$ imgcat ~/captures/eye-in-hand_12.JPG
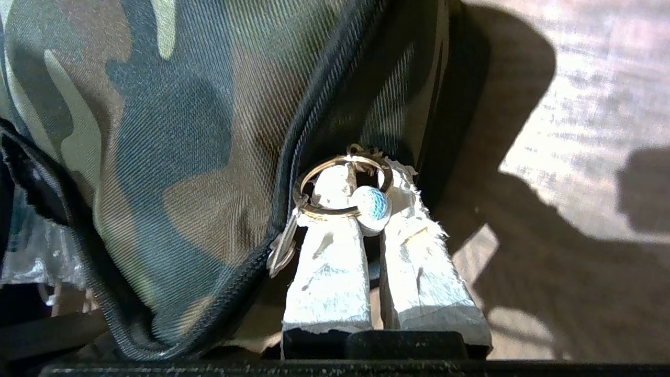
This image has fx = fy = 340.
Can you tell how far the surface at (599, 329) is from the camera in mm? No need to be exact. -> The camera depth at the surface at (599, 329) is 202 millimeters.
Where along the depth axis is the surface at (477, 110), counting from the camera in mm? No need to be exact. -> The surface at (477, 110) sits 231 millimeters from the camera.
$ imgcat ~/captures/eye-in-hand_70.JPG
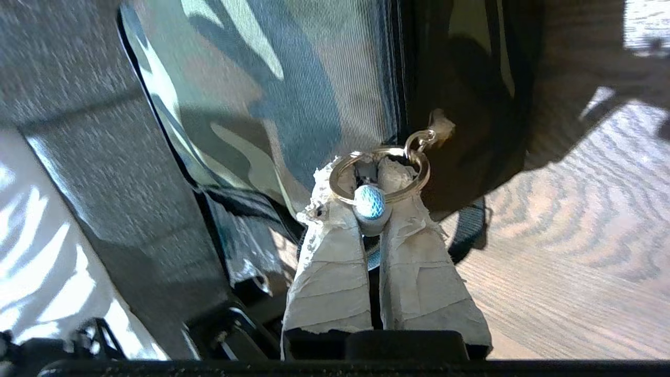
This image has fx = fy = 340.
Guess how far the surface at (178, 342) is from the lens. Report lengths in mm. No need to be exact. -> The surface at (178, 342) sits 841 millimeters from the camera.
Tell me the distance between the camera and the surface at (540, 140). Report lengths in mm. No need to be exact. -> The range from the camera to the surface at (540, 140) is 263 millimeters.
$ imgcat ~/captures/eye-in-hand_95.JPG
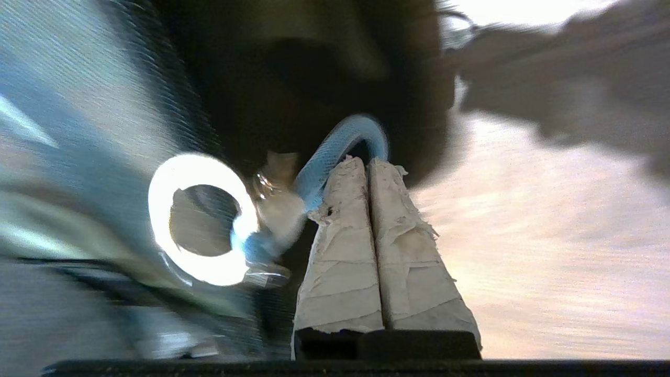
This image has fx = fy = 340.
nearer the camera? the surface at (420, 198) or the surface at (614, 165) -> In the comparison between the surface at (420, 198) and the surface at (614, 165), the closer to the camera is the surface at (614, 165).
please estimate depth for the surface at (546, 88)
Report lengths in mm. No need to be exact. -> The surface at (546, 88) appears at a camera distance of 199 millimeters.
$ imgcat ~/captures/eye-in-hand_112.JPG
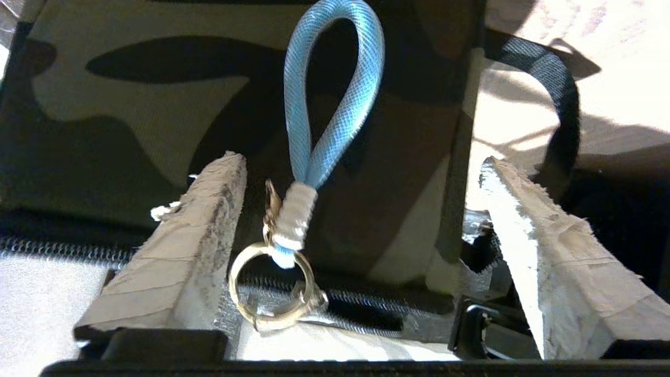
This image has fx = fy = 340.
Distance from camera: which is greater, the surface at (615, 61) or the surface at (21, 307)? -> Of the pair the surface at (615, 61) and the surface at (21, 307), the one farther out is the surface at (21, 307).
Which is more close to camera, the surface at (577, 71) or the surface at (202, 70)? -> Out of the surface at (577, 71) and the surface at (202, 70), closest to the camera is the surface at (202, 70).
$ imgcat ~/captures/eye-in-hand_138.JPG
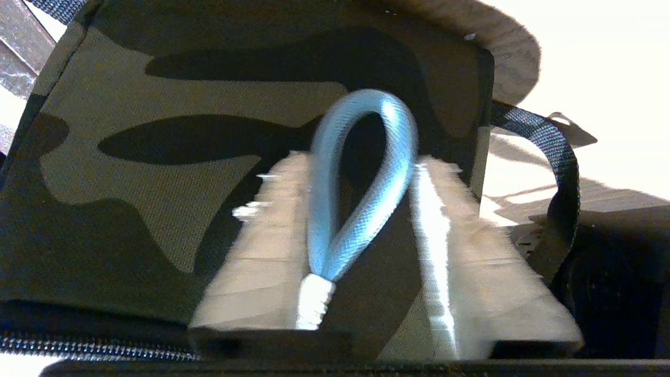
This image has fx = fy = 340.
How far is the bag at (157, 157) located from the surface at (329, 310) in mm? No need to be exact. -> The distance of the bag at (157, 157) from the surface at (329, 310) is about 86 millimeters.
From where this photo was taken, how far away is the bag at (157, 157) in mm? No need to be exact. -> The bag at (157, 157) appears at a camera distance of 123 millimeters.
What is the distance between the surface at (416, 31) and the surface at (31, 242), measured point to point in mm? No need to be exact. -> The estimated distance from the surface at (31, 242) to the surface at (416, 31) is 175 millimeters.
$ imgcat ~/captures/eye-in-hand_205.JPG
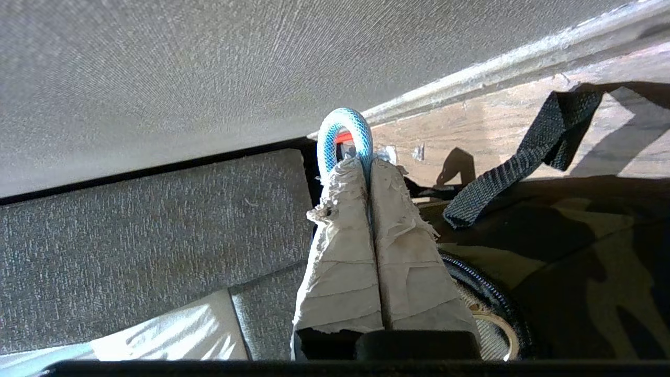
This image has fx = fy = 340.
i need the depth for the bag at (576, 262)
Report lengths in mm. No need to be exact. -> The camera is separated from the bag at (576, 262) by 179 millimeters.
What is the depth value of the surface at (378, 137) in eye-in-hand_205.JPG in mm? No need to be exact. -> In camera coordinates, the surface at (378, 137) in eye-in-hand_205.JPG has a depth of 590 millimeters.
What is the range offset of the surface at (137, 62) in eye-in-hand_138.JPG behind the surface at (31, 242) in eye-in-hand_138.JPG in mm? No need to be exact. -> The surface at (137, 62) in eye-in-hand_138.JPG is farther from the camera than the surface at (31, 242) in eye-in-hand_138.JPG by 28 millimeters.
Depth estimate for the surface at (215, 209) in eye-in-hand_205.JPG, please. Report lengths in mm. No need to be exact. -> The surface at (215, 209) in eye-in-hand_205.JPG lies at roughly 687 millimeters from the camera.
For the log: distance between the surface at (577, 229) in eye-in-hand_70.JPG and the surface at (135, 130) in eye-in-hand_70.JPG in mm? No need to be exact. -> A string stretched from the surface at (577, 229) in eye-in-hand_70.JPG to the surface at (135, 130) in eye-in-hand_70.JPG would measure 700 millimeters.
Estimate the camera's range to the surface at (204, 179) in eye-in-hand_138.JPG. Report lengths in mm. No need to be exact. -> Looking through the camera, the surface at (204, 179) in eye-in-hand_138.JPG is about 125 millimeters away.
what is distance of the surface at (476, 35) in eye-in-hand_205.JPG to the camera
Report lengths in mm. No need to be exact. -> The surface at (476, 35) in eye-in-hand_205.JPG lies at roughly 163 millimeters from the camera.
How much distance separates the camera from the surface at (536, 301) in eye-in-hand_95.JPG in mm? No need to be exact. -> Judging by eye, the surface at (536, 301) in eye-in-hand_95.JPG is 296 millimeters from the camera.
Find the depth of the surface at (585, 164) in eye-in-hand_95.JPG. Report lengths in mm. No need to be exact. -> The camera's distance to the surface at (585, 164) in eye-in-hand_95.JPG comes out to 214 millimeters.
